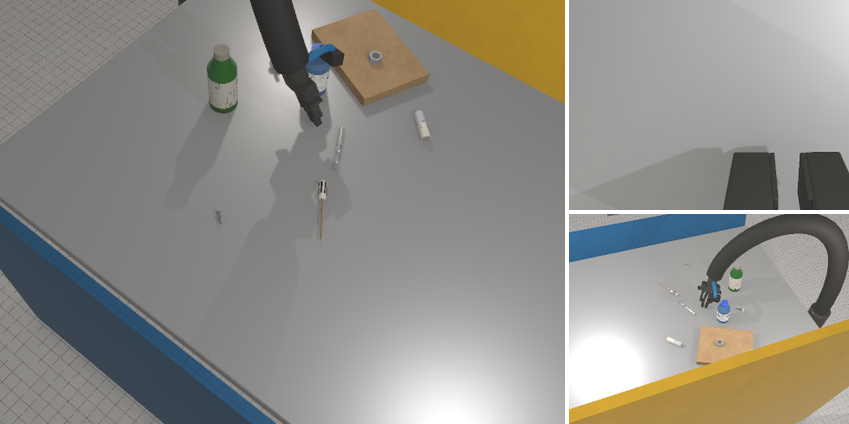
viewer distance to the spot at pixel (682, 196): 128 millimetres
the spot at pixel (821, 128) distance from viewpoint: 131 millimetres
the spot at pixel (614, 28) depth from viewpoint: 116 millimetres
